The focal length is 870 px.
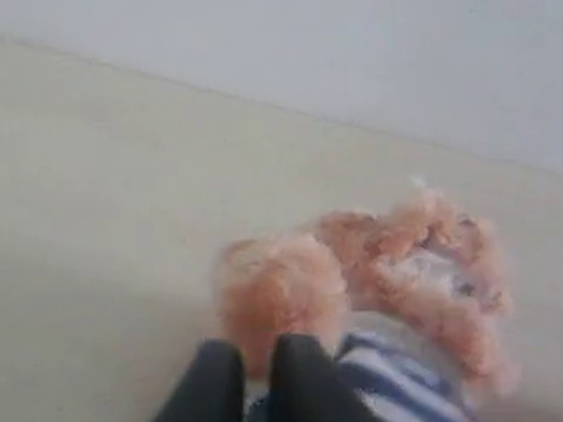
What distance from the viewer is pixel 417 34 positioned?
2.195ft

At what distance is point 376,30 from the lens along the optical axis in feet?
2.19

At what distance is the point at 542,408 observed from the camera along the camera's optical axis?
1.540ft

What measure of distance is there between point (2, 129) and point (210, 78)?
188 mm

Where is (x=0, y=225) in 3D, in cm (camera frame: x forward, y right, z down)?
(48.7, -15.8, 0.8)

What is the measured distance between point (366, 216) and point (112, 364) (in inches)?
5.56

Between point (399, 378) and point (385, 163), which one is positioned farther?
point (385, 163)

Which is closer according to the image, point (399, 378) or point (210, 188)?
point (399, 378)

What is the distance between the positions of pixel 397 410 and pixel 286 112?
438 millimetres

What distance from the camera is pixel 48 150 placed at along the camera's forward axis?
56.5 centimetres

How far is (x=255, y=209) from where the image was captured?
570 millimetres

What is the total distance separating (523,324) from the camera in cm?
53.4

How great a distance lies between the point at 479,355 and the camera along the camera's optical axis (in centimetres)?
34.7

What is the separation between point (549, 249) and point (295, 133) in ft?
0.68

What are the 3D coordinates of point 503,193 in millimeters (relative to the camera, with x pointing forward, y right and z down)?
(683, 173, -14)

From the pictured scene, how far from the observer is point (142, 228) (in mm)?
519

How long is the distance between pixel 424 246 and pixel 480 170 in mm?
342

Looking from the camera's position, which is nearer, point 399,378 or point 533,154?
point 399,378

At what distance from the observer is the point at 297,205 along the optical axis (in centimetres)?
58.8

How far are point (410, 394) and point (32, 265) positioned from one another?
0.797 feet

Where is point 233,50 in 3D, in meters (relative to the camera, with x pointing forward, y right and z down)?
(0.683, -0.038, -0.127)
